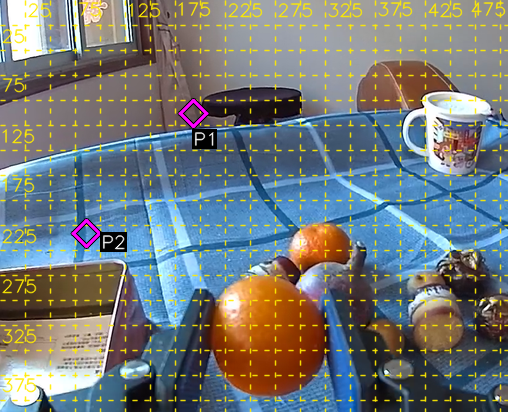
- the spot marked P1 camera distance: 2.485 meters
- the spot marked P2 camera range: 0.367 meters
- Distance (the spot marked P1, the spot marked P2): 2.233 meters
